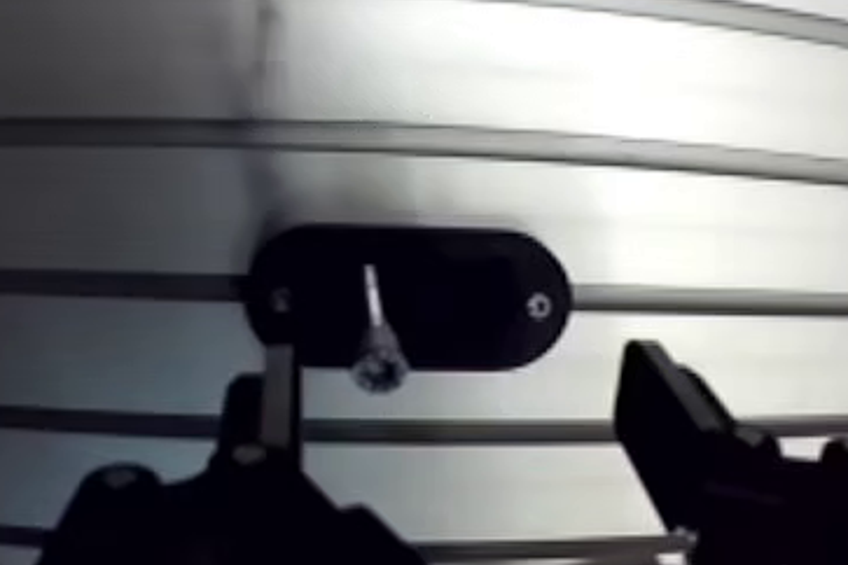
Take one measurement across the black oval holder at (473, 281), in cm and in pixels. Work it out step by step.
True size ~ 10.6 cm
Edge pixels: (241, 293), (572, 303)
Size in the image = sqrt((572 - 241)**2 + (303 - 293)**2) = 331 px
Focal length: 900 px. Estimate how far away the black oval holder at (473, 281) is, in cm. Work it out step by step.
Distance = focal length * true size / size in the image = 900 * 10.6 / 331 = 28.8 cm
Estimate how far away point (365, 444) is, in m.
0.306
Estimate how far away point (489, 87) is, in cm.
27.0
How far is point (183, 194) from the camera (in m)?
0.279
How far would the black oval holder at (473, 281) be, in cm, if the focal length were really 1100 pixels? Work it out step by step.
Distance = focal length * true size / size in the image = 1100 * 10.6 / 331 = 35.2 cm
